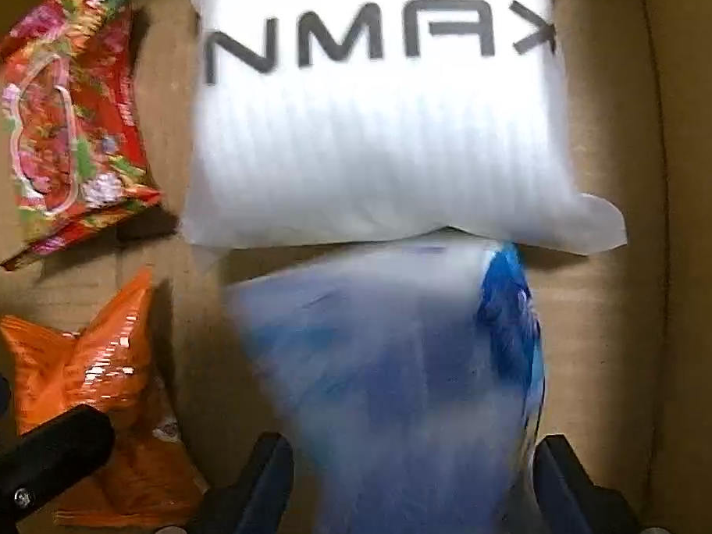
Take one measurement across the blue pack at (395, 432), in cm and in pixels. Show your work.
Actual span: about 6.1 cm
Edges: (305, 457), (543, 394)
Span in the image = sqrt((543 - 305)^2 + (457 - 394)^2) = 246 px
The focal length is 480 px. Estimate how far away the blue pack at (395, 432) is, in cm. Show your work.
Distance from the camera = focal length * actual span / span in the image = 480 * 6.1 / 246 = 11.9 cm
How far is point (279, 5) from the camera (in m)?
0.083
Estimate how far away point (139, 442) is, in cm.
14.2
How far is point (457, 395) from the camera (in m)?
0.110
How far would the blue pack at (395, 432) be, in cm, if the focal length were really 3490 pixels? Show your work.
Distance from the camera = focal length * actual span / span in the image = 3490 * 6.1 / 246 = 86.5 cm
